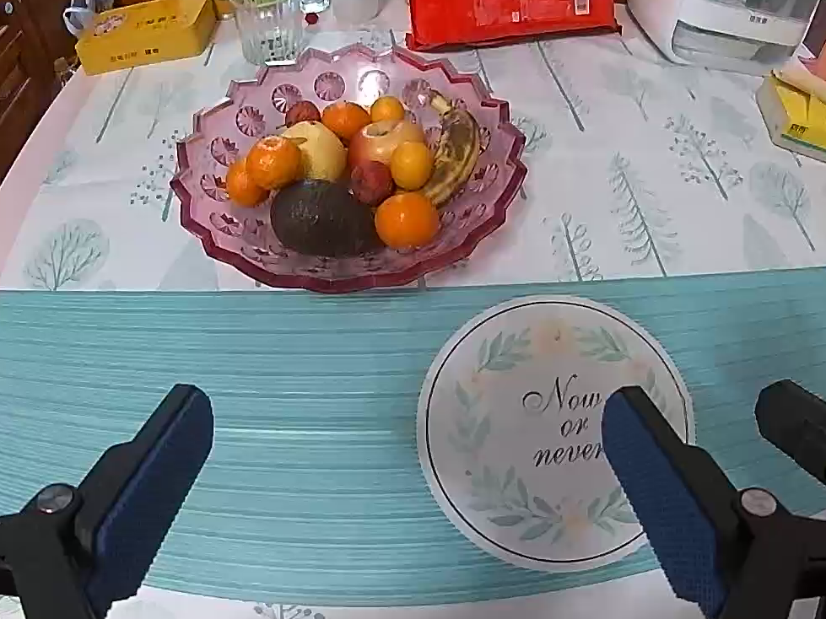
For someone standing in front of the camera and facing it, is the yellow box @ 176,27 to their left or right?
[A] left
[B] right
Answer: B
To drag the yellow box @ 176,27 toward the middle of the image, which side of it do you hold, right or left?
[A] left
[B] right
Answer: B
